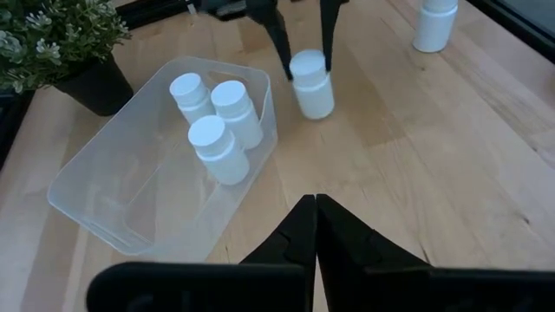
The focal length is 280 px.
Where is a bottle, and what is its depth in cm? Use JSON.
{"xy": [212, 139], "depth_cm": 24.7}
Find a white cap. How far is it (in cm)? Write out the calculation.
Pixel: (307, 65)
Edges: (291, 70), (324, 66)
Span in pixels = sqrt((324 - 291)**2 + (70 - 66)**2) = 33 px
Actual span ~ 3.3 cm
Distance from the camera = focal length * actual span / span in pixels = 280 * 3.3 / 33 = 28.0 cm
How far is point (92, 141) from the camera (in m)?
0.27
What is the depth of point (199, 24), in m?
0.51
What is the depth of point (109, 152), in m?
0.29
